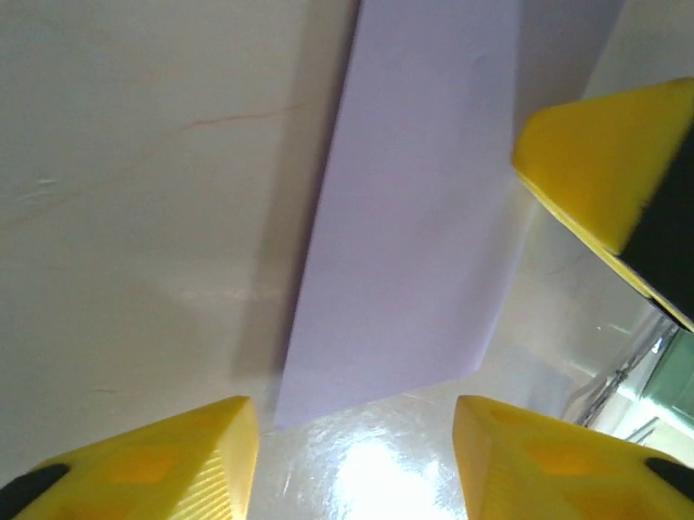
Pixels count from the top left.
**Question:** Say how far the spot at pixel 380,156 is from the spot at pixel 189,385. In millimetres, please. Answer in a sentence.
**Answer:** Taking depth into account, the spot at pixel 380,156 and the spot at pixel 189,385 are 72 mm apart.

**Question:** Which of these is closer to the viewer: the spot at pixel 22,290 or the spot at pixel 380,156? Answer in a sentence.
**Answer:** Weighing the spot at pixel 22,290 against the spot at pixel 380,156 for camera distance, the nearer is the spot at pixel 22,290.

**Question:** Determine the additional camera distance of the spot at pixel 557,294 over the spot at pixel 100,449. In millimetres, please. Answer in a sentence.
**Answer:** Behind the spot at pixel 100,449, at a greater camera distance, sits the spot at pixel 557,294, by 138 mm.

